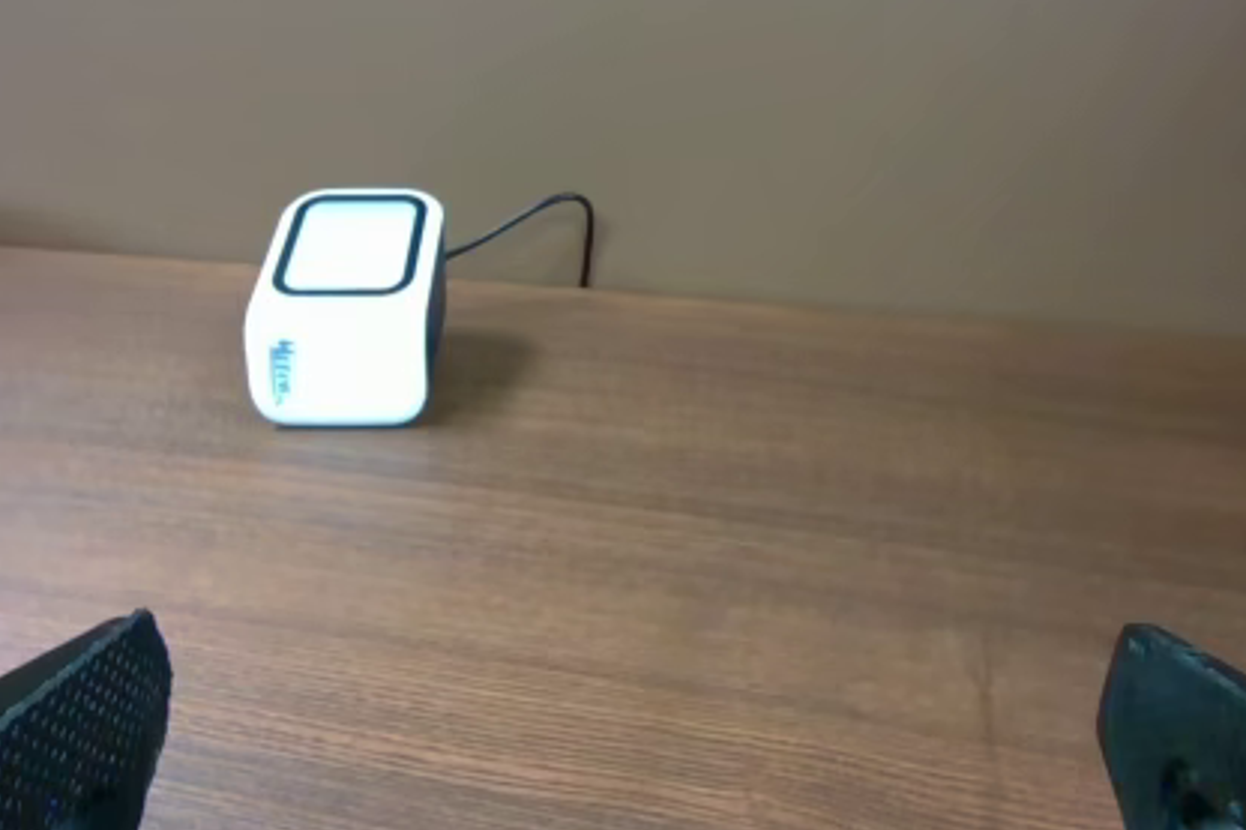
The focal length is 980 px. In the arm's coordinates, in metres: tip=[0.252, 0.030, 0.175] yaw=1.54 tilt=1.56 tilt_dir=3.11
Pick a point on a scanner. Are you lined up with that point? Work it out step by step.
Scanner: pixel (348, 307)
Where the gripper would land if it went straight down: below the picture
Offset right in the picture ~ -0.140 m
Offset up in the picture ~ 0.361 m
Picture right, in the arm's axes = (cos(yaw), sin(yaw)) = (cos(1.54), sin(1.54)) = (0.031, 1.000)
Picture up, in the arm's axes = (-sin(yaw), cos(yaw)) = (-1.000, 0.031)
Move = offset right * picture right + offset up * picture up = -0.140 * (0.031, 1.000) + 0.361 * (-1.000, 0.031) = (-0.365, -0.129) m
Target = tip + move = (0.252, 0.030) + (-0.365, -0.129) = (-0.113, -0.099) m
Distance to move = sqrt((-0.365)**2 + (-0.129)**2) = 0.387 m
Lined up (within 0.02 m)? 0.387 >= 0.02, so no
